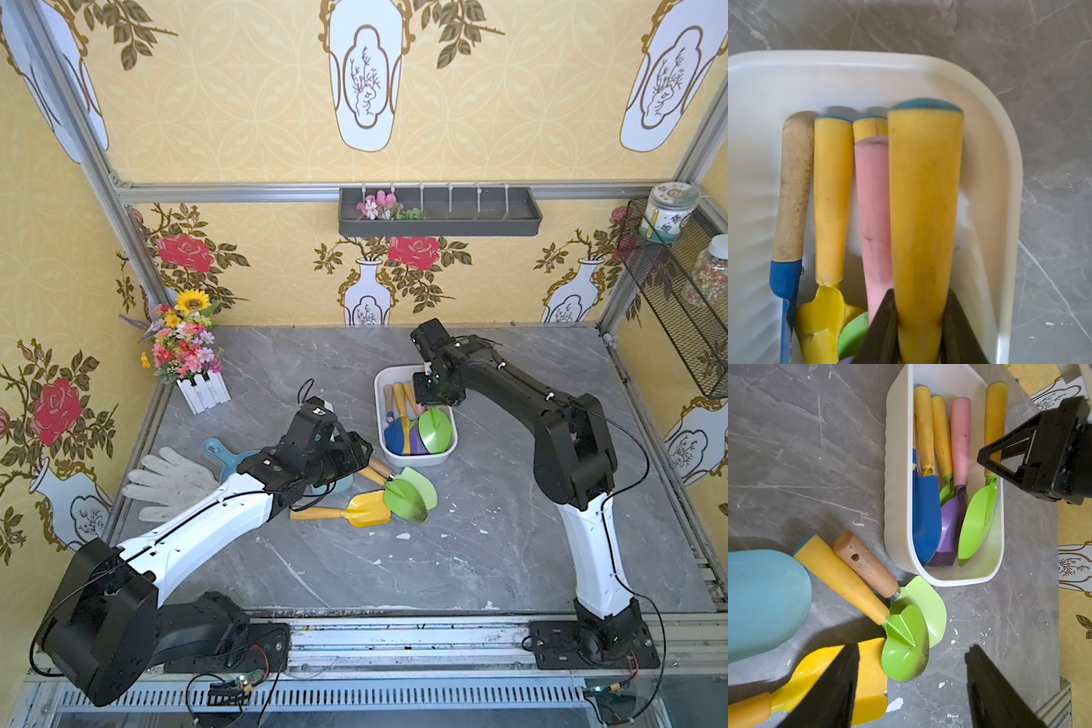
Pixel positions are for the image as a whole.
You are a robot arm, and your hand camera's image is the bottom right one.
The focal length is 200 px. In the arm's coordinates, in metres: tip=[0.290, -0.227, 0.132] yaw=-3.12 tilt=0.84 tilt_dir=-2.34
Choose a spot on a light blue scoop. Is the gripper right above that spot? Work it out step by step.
Light blue scoop: at (735, 603)
Going straight down, the gripper lands at: (825, 606)
Gap right in the image ≈ -0.067 m
Gap up in the image ≈ 0.010 m
Image right, in the arm's axes = (cos(yaw), sin(yaw)) = (cos(-3.12), sin(-3.12)) = (-1.000, -0.022)
Image up, in the arm's axes = (-sin(yaw), cos(yaw)) = (0.022, -1.000)
Move = gap right · image right + gap up · image up = -0.067 · (-1.000, -0.022) + 0.010 · (0.022, -1.000) = (0.067, -0.009) m
New position = tip + move = (0.290, -0.227) + (0.067, -0.009) = (0.357, -0.236) m
Length of the move = √(0.067² + (-0.009)²) = 0.068 m
Lined up (within 0.02 m)? 0.068 ≥ 0.02, so no
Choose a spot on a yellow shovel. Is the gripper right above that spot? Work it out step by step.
Yellow shovel: at (871, 663)
Going straight down, the gripper lands at: (825, 606)
Gap right in the image ≈ 0.039 m
Gap up in the image ≈ -0.054 m
Image right, in the arm's axes = (cos(yaw), sin(yaw)) = (cos(-3.12), sin(-3.12)) = (-1.000, -0.022)
Image up, in the arm's axes = (-sin(yaw), cos(yaw)) = (0.022, -1.000)
Move = gap right · image right + gap up · image up = 0.039 · (-1.000, -0.022) + (-0.054) · (0.022, -1.000) = (-0.040, 0.053) m
New position = tip + move = (0.290, -0.227) + (-0.040, 0.053) = (0.250, -0.174) m
Length of the move = √((-0.040)² + 0.053²) = 0.066 m
Lined up (within 0.02 m)? 0.066 ≥ 0.02, so no
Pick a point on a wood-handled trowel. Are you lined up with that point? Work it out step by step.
Wood-handled trowel: at (867, 565)
Going straight down, the gripper lands at: (825, 606)
Gap right in the image ≈ 0.026 m
Gap up in the image ≈ 0.036 m
Image right, in the arm's axes = (cos(yaw), sin(yaw)) = (cos(-3.12), sin(-3.12)) = (-1.000, -0.022)
Image up, in the arm's axes = (-sin(yaw), cos(yaw)) = (0.022, -1.000)
Move = gap right · image right + gap up · image up = 0.026 · (-1.000, -0.022) + 0.036 · (0.022, -1.000) = (-0.025, -0.037) m
New position = tip + move = (0.290, -0.227) + (-0.025, -0.037) = (0.265, -0.264) m
Length of the move = √((-0.025)² + (-0.037)²) = 0.045 m
Lined up (within 0.02 m)? 0.045 ≥ 0.02, so no
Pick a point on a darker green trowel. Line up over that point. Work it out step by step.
Darker green trowel: at (905, 647)
Going straight down, the gripper lands at: (825, 606)
Gap right in the image ≈ 0.074 m
Gap up in the image ≈ -0.046 m
Image right, in the arm's axes = (cos(yaw), sin(yaw)) = (cos(-3.12), sin(-3.12)) = (-1.000, -0.022)
Image up, in the arm's axes = (-sin(yaw), cos(yaw)) = (0.022, -1.000)
Move = gap right · image right + gap up · image up = 0.074 · (-1.000, -0.022) + (-0.046) · (0.022, -1.000) = (-0.075, 0.044) m
New position = tip + move = (0.290, -0.227) + (-0.075, 0.044) = (0.215, -0.183) m
Length of the move = √((-0.075)² + 0.044²) = 0.087 m
Already lined up (within 0.02 m)? 0.087 ≥ 0.02, so no
